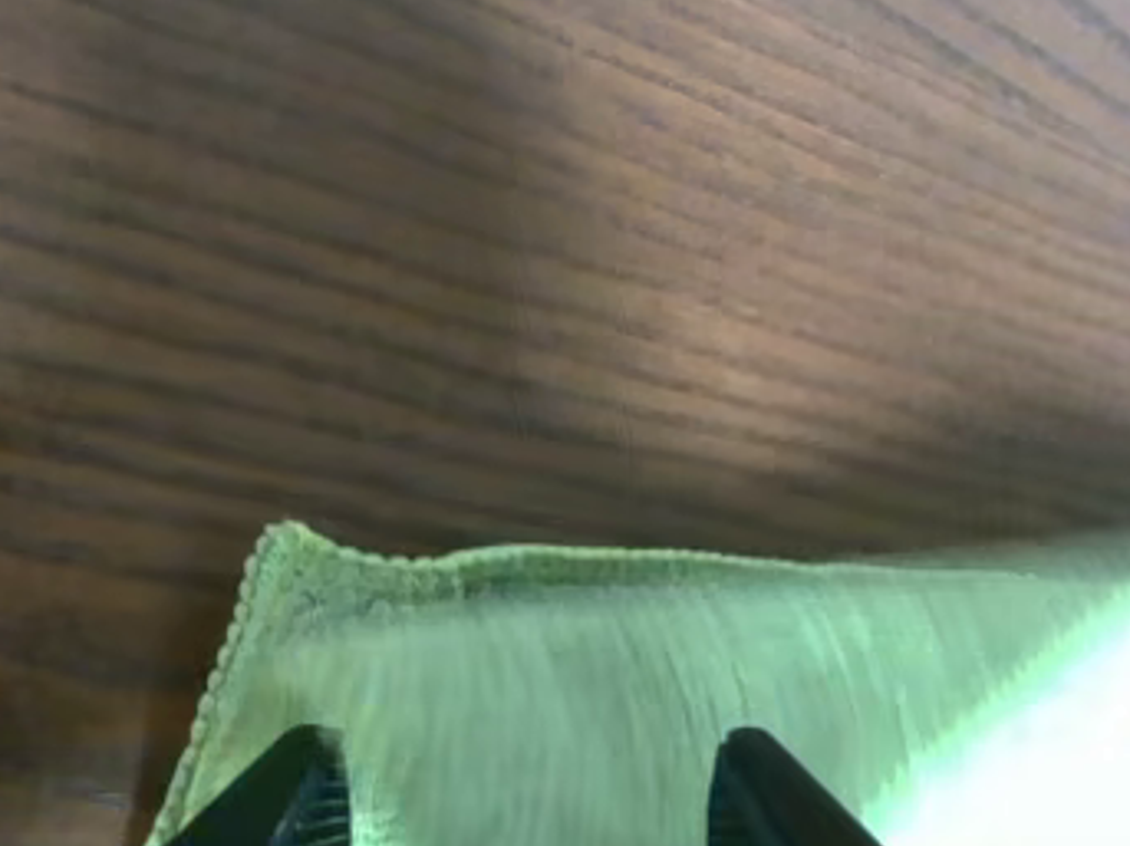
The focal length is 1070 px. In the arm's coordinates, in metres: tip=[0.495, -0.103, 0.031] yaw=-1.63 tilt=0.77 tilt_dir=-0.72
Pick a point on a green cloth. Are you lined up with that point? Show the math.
Green cloth: at (1108, 715)
Spot straight below the gripper: (369, 728)
Offset right in the picture ≈ 0.141 m
Offset up in the picture ≈ -0.010 m
Picture right, in the arm's axes = (cos(yaw), sin(yaw)) = (cos(-1.63), sin(-1.63)) = (-0.059, -0.998)
Picture up, in the arm's axes = (-sin(yaw), cos(yaw)) = (0.998, -0.059)
Move = offset right * picture right + offset up * picture up = 0.141 * (-0.059, -0.998) + (-0.010) * (0.998, -0.059) = (-0.018, -0.140) m
Goal = tip + move = (0.495, -0.103) + (-0.018, -0.140) = (0.477, -0.243) m
Distance to move = sqrt((-0.018)^2 + (-0.140)^2) = 0.141 m
Lined up (within 0.02 m)? 0.141 >= 0.02, so no
